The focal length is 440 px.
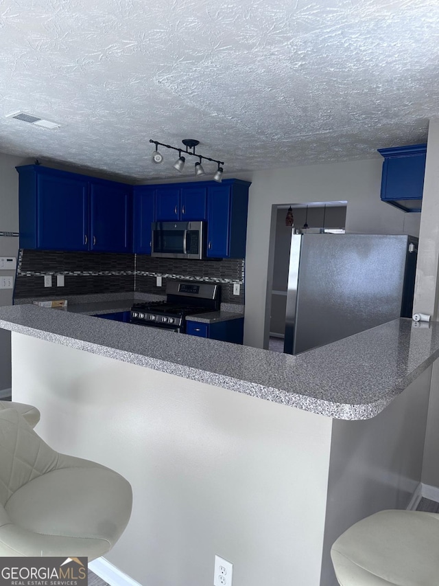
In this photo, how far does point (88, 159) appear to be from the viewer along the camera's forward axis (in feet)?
13.3

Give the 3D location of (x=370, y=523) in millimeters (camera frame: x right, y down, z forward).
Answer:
(396, 602, 1142)

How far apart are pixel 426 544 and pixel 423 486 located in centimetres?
184

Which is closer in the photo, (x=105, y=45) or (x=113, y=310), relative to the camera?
(x=105, y=45)

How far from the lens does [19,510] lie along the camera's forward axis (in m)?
1.17

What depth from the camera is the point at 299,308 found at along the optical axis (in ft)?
9.30

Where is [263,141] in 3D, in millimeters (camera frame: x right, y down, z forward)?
(320, -1093, 3154)

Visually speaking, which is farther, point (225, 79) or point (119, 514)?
point (225, 79)

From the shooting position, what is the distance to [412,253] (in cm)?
258

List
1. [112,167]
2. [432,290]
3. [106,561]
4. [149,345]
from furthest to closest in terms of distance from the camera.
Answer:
1. [112,167]
2. [432,290]
3. [106,561]
4. [149,345]

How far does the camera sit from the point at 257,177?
14.2 ft

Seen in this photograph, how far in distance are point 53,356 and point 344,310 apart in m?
1.68

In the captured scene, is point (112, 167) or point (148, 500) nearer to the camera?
point (148, 500)

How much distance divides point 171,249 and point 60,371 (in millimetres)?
2740

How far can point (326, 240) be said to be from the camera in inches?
107

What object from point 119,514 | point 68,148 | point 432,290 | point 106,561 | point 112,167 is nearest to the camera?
point 119,514

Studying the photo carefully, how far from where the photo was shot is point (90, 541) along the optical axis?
1.04 m

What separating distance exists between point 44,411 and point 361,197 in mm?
2926

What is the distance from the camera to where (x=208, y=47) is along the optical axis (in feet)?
5.68

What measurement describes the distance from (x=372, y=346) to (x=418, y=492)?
1439mm

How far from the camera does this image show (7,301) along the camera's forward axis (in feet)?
13.7

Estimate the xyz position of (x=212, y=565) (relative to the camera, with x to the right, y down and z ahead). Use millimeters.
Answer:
(-23, 955, 1531)

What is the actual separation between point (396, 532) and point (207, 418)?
26.1 inches
